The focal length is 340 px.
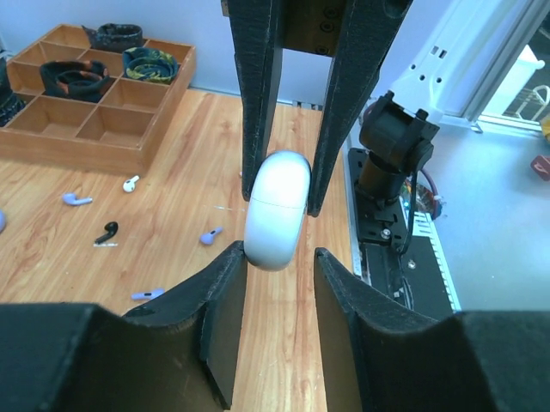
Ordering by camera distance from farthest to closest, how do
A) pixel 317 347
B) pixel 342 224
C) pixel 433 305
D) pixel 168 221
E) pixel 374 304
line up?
pixel 342 224 > pixel 168 221 > pixel 433 305 > pixel 317 347 > pixel 374 304

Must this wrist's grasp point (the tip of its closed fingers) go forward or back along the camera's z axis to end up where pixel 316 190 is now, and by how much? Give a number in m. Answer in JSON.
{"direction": "back", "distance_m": 0.018}

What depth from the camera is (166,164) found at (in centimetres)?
49.3

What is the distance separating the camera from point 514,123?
0.751 meters

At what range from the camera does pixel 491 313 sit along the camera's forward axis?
0.034m

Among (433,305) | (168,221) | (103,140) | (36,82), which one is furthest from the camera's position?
(36,82)

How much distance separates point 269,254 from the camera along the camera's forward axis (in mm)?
120

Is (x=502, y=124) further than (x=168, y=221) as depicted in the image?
Yes

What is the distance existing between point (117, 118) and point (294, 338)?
40.4 centimetres

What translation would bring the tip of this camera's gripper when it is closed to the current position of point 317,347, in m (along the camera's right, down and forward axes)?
(0.039, 0.122, 0.192)

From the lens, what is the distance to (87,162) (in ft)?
1.481

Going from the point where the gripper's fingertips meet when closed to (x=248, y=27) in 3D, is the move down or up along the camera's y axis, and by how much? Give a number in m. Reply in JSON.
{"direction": "up", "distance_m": 0.076}

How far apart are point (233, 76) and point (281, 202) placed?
0.679 meters

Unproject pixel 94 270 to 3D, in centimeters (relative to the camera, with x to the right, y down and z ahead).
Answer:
(-20.1, 6.7, 36.1)

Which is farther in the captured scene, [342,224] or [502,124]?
[502,124]

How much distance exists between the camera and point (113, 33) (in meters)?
0.621

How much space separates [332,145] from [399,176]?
361 millimetres

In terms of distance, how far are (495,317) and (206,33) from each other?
0.744 meters

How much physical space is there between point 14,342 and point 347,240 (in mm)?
430

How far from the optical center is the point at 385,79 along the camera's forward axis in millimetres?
708

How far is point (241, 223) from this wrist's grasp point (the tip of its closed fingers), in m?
0.292

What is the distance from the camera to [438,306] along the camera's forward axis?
390 millimetres

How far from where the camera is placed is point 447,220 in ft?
1.637

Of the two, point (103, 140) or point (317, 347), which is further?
point (103, 140)

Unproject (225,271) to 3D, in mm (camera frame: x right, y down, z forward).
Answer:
(-17, 20, 106)

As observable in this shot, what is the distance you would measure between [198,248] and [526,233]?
1.591 ft

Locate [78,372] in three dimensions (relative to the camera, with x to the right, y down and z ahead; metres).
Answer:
(-0.020, 0.016, 0.033)
